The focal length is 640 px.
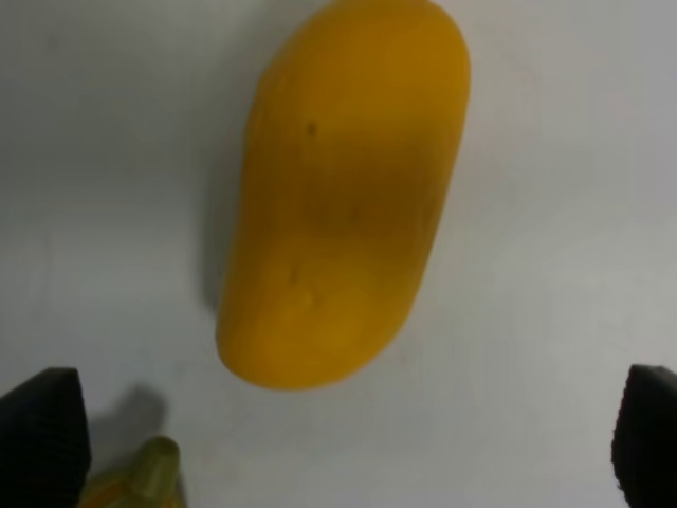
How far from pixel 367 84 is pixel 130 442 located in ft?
0.524

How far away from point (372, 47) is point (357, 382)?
0.121 metres

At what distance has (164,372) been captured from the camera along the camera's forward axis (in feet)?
0.777

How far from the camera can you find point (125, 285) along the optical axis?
0.760 feet

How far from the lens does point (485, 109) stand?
220mm

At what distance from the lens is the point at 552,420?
238 mm

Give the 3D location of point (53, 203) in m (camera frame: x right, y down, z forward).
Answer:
(-0.100, -0.018, 0.227)

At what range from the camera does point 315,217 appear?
0.175 metres

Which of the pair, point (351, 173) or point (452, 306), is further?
point (452, 306)

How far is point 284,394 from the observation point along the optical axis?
23.8cm

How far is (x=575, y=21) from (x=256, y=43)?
10.6 cm

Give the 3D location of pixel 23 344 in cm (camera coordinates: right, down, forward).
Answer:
(-11.5, 3.2, 23.5)

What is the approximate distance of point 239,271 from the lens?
7.32 inches

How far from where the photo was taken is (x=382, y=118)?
0.566ft

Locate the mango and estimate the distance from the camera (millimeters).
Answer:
[344,200], 174 millimeters

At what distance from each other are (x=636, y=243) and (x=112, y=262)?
7.25 inches

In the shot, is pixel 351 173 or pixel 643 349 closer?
pixel 351 173

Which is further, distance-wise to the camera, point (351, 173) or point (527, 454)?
point (527, 454)
